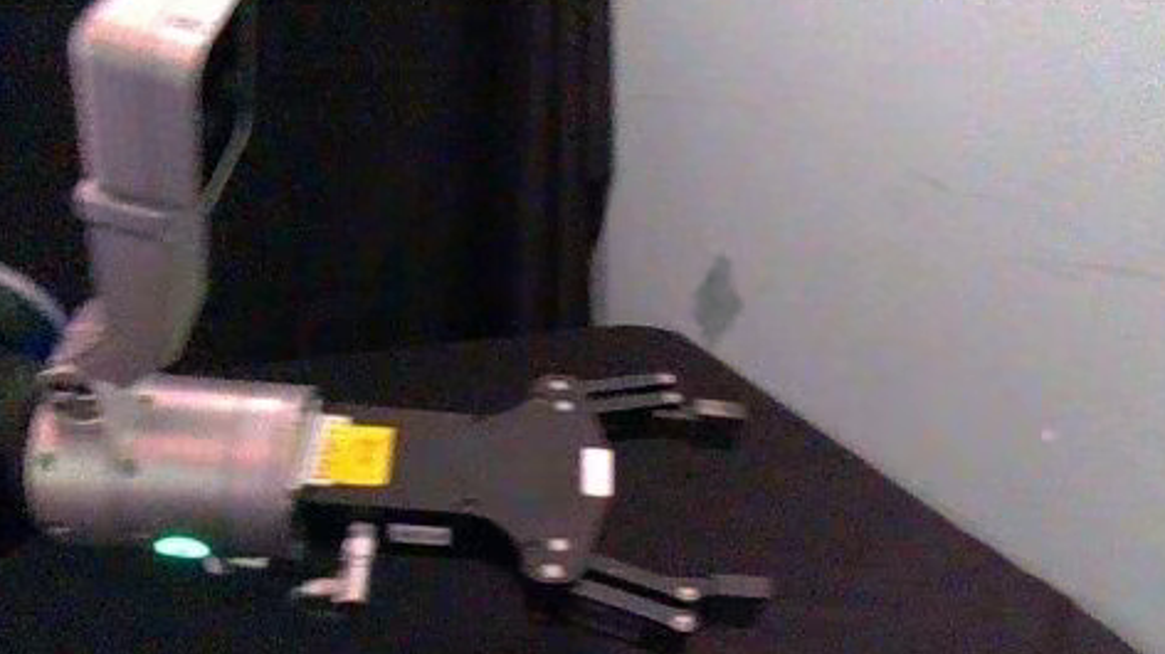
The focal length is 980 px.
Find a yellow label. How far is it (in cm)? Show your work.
Position in the image: (359, 452)
Endpoints: (321, 449), (394, 460)
Apparent span = sqrt((394 - 321)^2 + (460 - 449)^2) = 74 px
Physical span: about 2.3 cm
Depth = focal length * physical span / apparent span = 980 * 2.3 / 74 = 30.5 cm
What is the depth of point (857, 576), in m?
0.516
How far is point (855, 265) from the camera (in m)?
0.624
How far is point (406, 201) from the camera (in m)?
0.891
